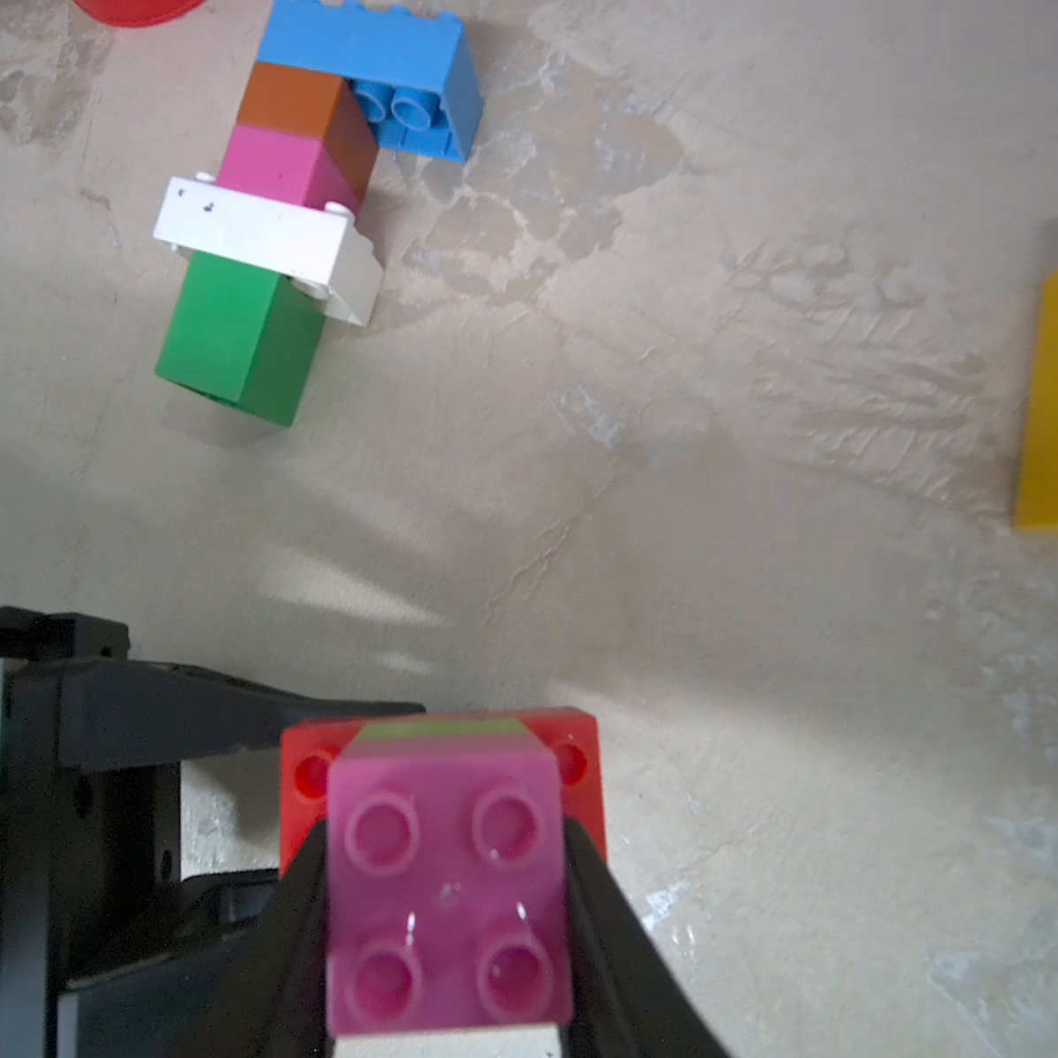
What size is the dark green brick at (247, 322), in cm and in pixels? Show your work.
Actual size ≈ 4.0 cm
Edge pixels: (222, 403), (264, 269)
Size in the image = sqrt((264 - 222)^2 + (403 - 269)^2) = 140 px
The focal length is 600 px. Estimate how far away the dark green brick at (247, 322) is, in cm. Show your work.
Distance from the camera = focal length * actual size / size in the image = 600 * 4.0 / 140 = 17.1 cm
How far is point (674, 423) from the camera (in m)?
0.180
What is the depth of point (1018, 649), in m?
0.156
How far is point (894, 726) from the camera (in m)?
0.162
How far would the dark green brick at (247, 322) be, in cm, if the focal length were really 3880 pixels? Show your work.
Distance from the camera = focal length * actual size / size in the image = 3880 * 4.0 / 140 = 110.9 cm
